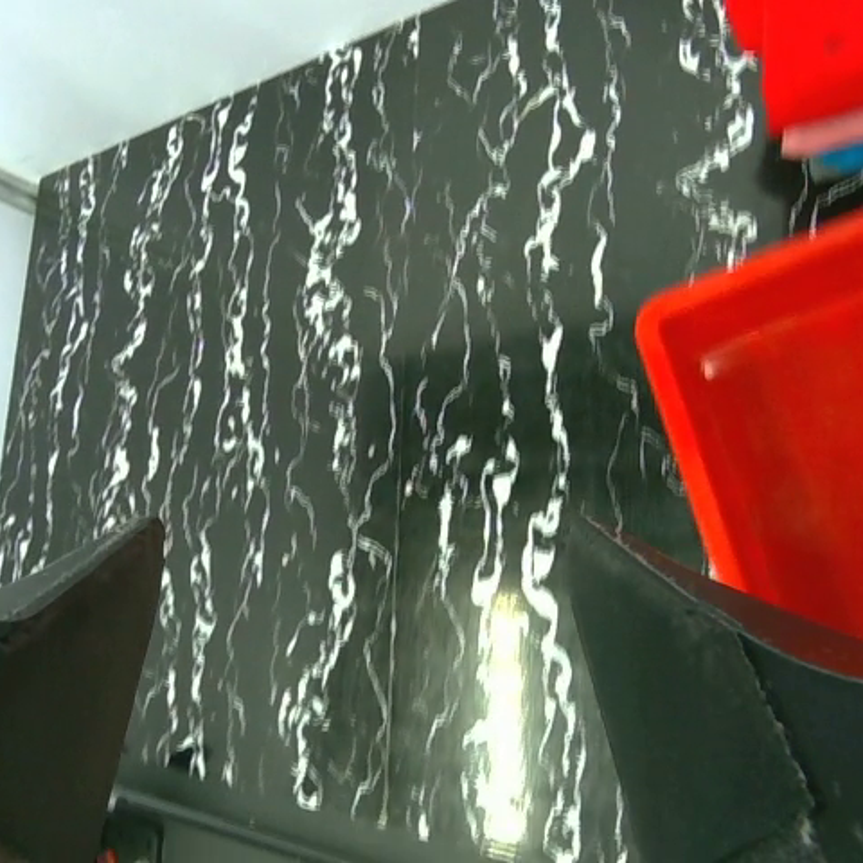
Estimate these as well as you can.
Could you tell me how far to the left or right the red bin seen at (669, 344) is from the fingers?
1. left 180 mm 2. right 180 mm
2.

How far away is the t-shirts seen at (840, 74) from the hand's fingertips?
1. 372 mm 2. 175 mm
1.

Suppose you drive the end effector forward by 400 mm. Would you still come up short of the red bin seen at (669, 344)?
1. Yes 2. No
2.

